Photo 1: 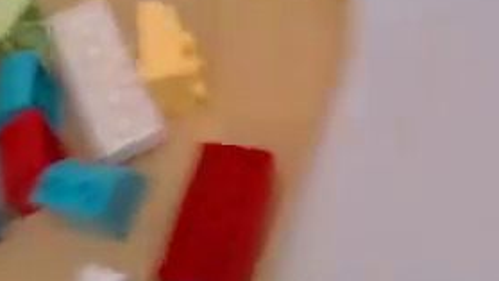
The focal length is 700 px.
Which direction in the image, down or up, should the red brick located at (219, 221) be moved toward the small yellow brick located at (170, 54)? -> up
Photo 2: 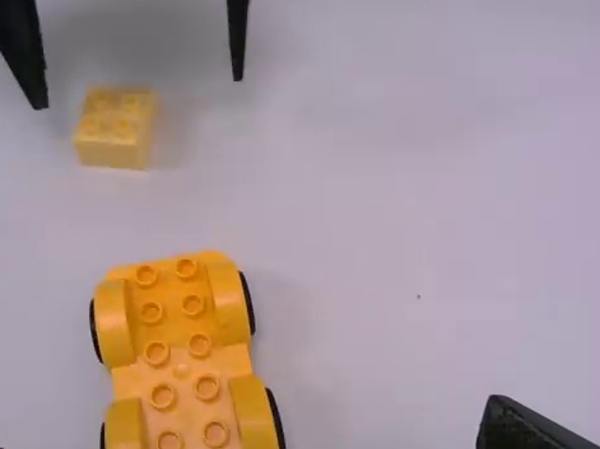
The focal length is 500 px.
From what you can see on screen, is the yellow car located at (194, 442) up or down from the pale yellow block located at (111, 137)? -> down
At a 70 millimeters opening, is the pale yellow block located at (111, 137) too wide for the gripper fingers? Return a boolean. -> false
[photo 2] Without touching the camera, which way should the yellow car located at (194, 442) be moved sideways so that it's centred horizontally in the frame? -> right
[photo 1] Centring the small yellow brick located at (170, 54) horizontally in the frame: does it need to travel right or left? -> right
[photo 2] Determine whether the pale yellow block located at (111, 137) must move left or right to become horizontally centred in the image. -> right
